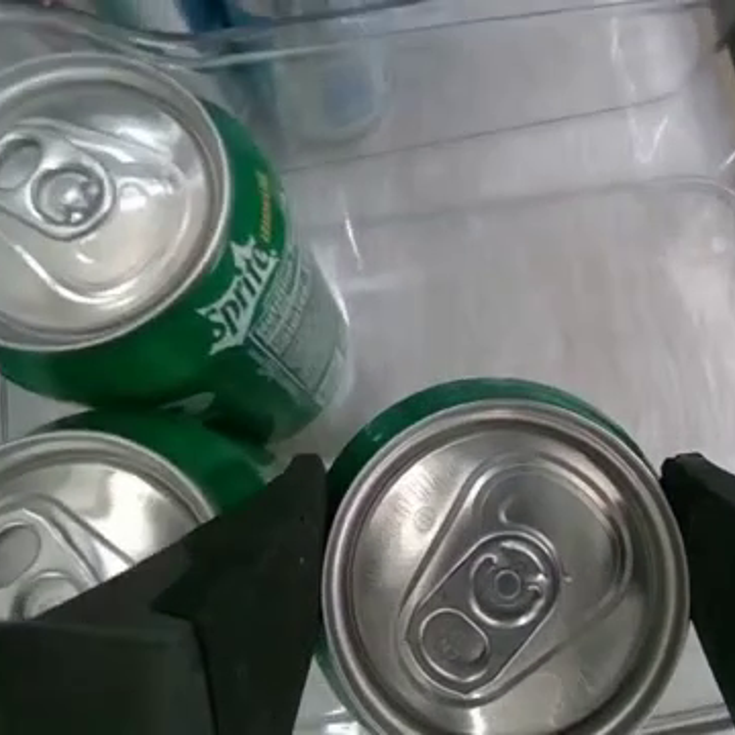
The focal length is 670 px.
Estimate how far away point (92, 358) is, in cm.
11.2
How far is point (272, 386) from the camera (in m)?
0.14
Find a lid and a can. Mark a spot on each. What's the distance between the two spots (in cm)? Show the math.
Lid: at (66, 194), depth ≈ 11.7 cm
Can: at (119, 274), depth ≈ 11.3 cm
Difference in the image plane ≈ 1.9 cm
Depth difference = 11.7 − 11.3 = 0.4 cm
Straight-line distance = √(difference in the image plane² + depth difference²) = √(1.9² + 0.4²) = 1.9 cm
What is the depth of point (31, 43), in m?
0.27
